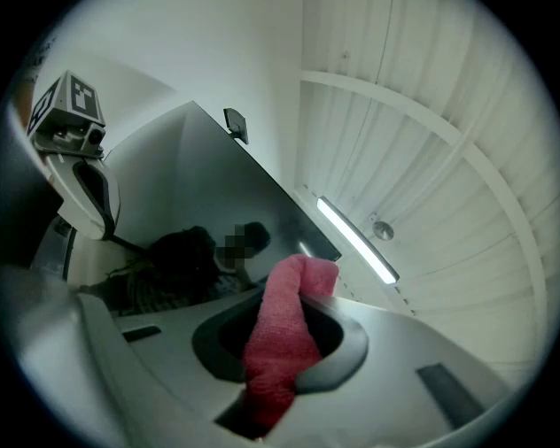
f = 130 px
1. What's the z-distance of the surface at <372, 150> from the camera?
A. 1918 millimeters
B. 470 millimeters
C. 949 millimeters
C
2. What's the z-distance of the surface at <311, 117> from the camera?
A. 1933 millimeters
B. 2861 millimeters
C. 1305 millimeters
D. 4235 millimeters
C
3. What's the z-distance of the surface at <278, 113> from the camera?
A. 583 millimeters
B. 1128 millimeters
B
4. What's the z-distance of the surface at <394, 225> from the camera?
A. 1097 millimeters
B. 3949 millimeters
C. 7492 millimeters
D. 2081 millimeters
A
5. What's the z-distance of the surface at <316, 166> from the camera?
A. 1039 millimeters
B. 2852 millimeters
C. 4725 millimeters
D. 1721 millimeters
D
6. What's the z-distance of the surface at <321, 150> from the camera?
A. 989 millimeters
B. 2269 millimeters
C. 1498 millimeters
C
